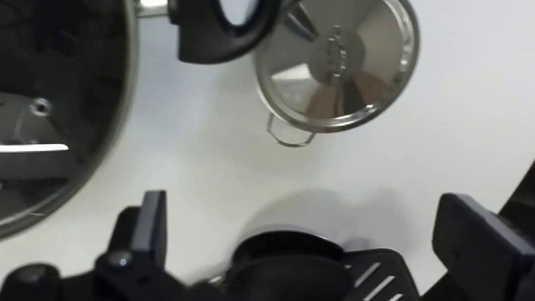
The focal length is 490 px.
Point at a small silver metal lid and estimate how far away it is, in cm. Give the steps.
Position in the image: (335, 57)
Edges: (263, 100), (408, 2)
Size in the image = √((408 - 263)² + (100 - 2)²) = 175 px
Physical size ≈ 10.6 cm
Distance from the camera = focal length · physical size / size in the image = 490 · 10.6 / 175 = 29.7 cm
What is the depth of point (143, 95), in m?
0.37
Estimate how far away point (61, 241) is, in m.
0.44
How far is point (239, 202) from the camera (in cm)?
41.2
